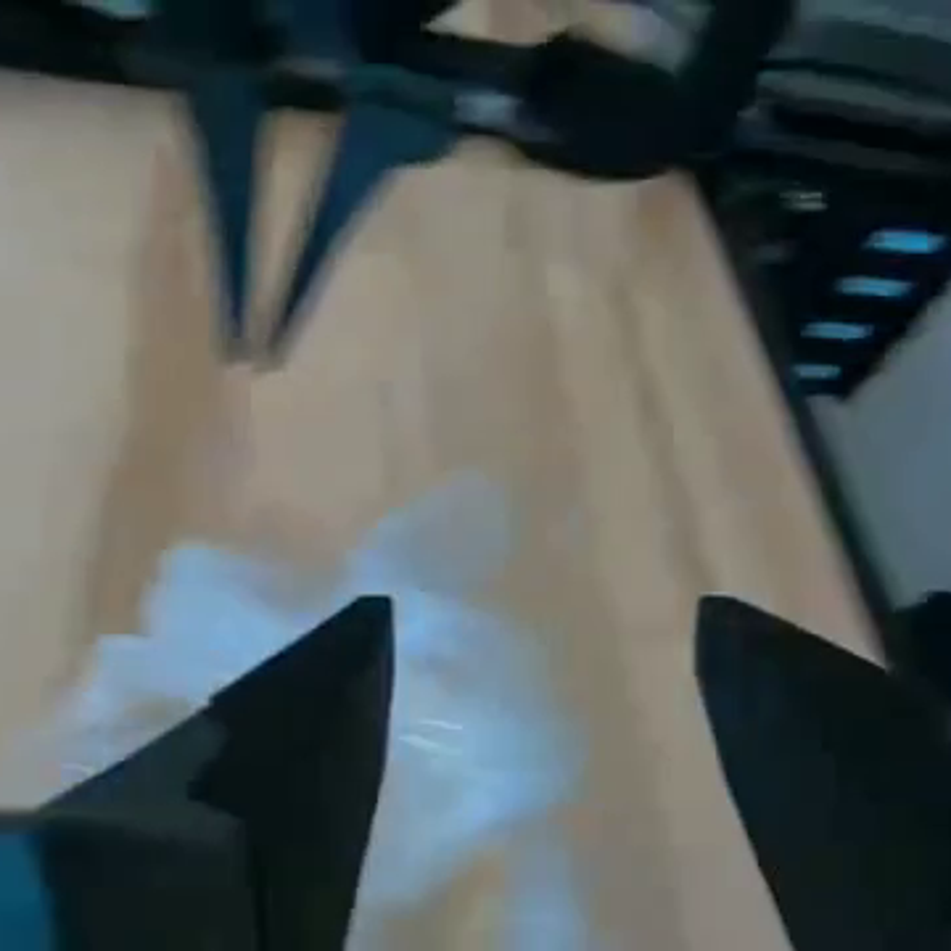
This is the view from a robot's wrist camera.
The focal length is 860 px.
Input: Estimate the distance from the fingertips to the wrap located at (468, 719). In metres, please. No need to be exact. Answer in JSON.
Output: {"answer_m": 0.20}
